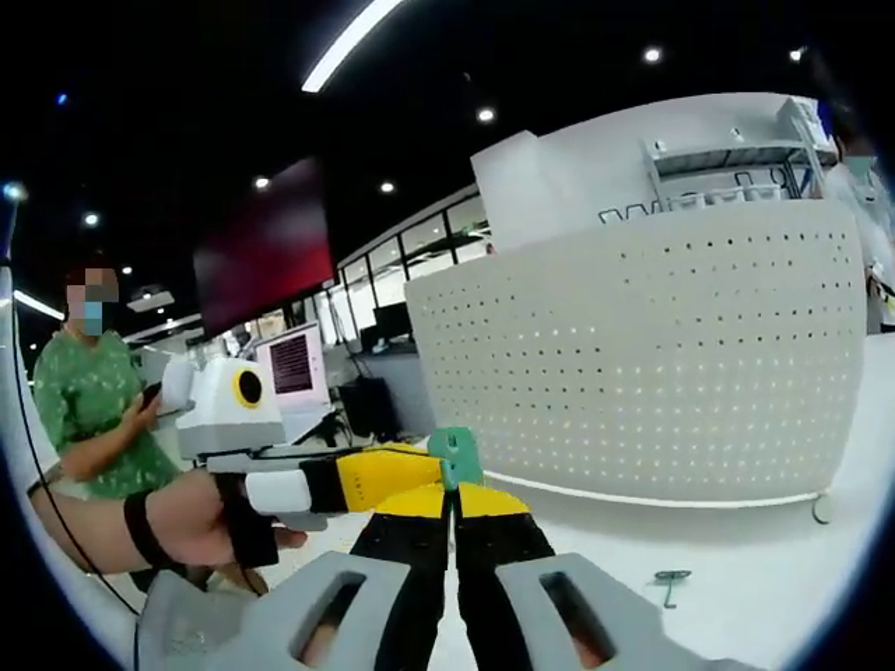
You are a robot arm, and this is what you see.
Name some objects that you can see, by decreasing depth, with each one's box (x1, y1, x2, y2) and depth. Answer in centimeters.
1. white computer monitor: [255, 323, 330, 415]; 78.0 cm
2. large display screen: [194, 159, 334, 336]; 61.3 cm

